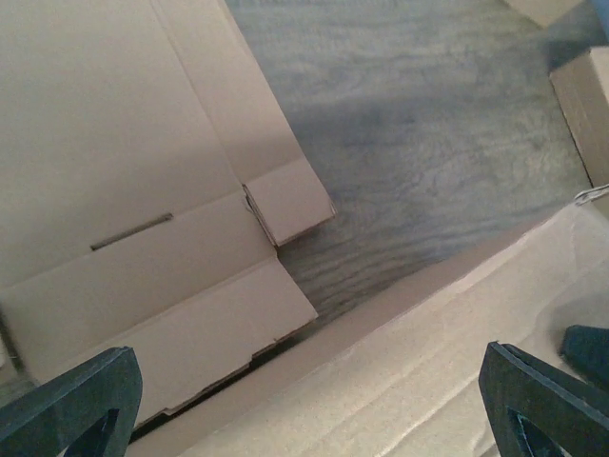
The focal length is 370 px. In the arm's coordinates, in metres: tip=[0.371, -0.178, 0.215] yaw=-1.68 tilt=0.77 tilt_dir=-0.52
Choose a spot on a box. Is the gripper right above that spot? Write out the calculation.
Box: at (148, 142)
Going straight down, the gripper lands at: (220, 345)
Offset right in the image ≈ -0.060 m
Offset up in the image ≈ 0.150 m
Image right, in the arm's axes = (cos(yaw), sin(yaw)) = (cos(-1.68), sin(-1.68)) = (-0.109, -0.994)
Image up, in the arm's axes = (-sin(yaw), cos(yaw)) = (0.994, -0.109)
Move = offset right × image right + offset up × image up = -0.060 × (-0.109, -0.994) + 0.150 × (0.994, -0.109) = (0.156, 0.043) m
Target = tip + move = (0.371, -0.178) + (0.156, 0.043) = (0.527, -0.135) m
Length of the move = √(0.156² + 0.043²) = 0.162 m
Lined up (within 0.02 m)? 0.162 ≥ 0.02, so no
